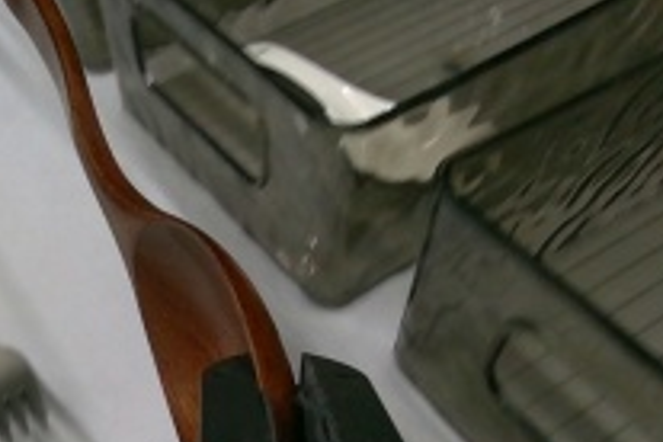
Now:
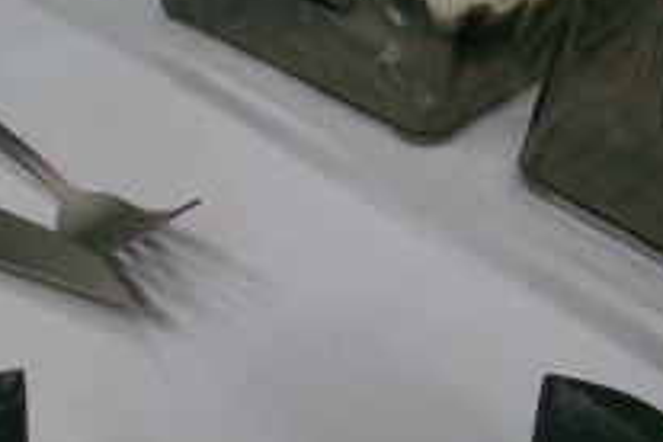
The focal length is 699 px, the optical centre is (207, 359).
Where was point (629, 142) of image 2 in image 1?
[464, 378]
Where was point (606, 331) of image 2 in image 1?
out of view
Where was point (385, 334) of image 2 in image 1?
out of view
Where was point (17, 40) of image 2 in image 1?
out of view
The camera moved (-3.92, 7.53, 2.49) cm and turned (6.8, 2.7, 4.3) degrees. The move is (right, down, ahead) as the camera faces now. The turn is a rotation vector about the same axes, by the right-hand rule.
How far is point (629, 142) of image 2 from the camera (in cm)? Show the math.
In image 1: (464, 378)
Lens distortion: small
Without the rotation = (464, 378) rotated by (-6.8, -2.7, -4.3) degrees = (433, 443)
Disparity in y = 443 - 142 = 301 px
Pixels from centre = 443 - 359 = 84 px
Depth = (focal length × move down - pixels from centre × move ahead) / disparity = (699 × 7.53 - 84 × 2.49) / 301 = (5263.47 - 209.16) / 301 = 5054.31 / 301 = 16.8 cm
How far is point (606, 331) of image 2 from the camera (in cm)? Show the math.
In image 1: out of view, so can't triangulate
Estimated depth ≈ 16.4 cm
